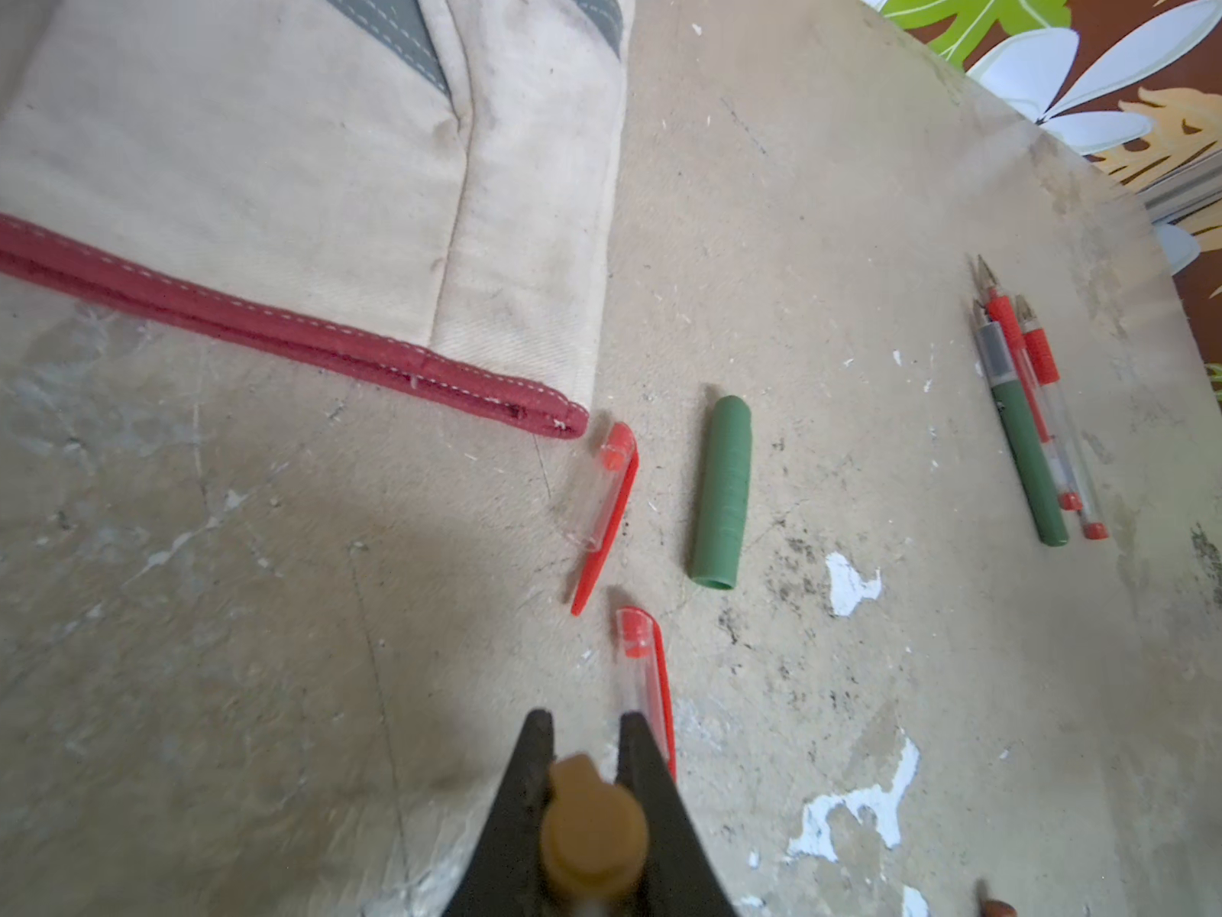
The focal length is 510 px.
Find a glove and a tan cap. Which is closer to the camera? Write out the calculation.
Glove: pixel (299, 198), depth ≈ 12.0 cm
Tan cap: pixel (592, 828), depth ≈ 6.3 cm
Depths: 6.3 < 12.0
Closer: tan cap
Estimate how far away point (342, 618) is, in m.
0.112
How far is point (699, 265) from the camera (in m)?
0.191
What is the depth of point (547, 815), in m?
0.066
